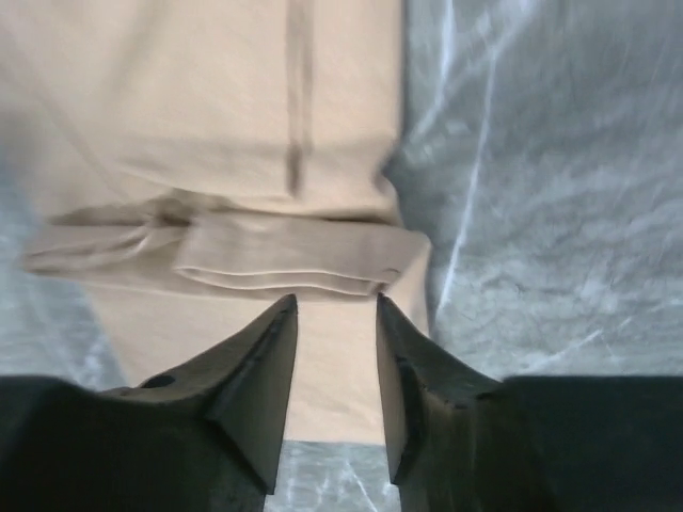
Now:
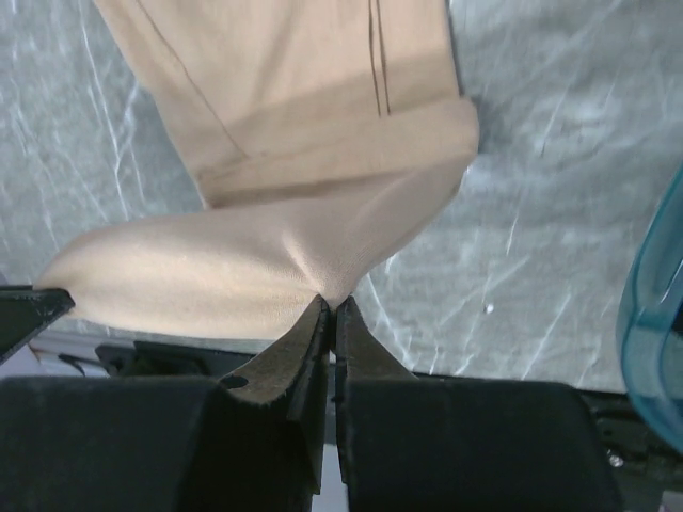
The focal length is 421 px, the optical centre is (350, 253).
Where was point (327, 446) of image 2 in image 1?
on the gripper
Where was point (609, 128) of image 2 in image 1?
hidden
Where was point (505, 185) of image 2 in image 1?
hidden
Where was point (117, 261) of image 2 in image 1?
out of view
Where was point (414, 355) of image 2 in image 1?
out of view
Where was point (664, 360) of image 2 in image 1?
out of view
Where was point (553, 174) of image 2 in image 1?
hidden
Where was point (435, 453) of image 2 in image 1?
on the gripper
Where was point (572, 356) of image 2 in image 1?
out of view
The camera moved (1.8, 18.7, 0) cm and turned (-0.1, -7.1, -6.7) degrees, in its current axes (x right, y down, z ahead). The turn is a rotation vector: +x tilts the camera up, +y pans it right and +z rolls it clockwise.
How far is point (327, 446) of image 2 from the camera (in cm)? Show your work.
Same point in image 1: it moves with the camera, so can't triangulate
Depth ≈ 5.2 cm
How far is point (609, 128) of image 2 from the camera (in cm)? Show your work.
Same point in image 1: hidden, so can't triangulate
Depth ≈ 23.3 cm
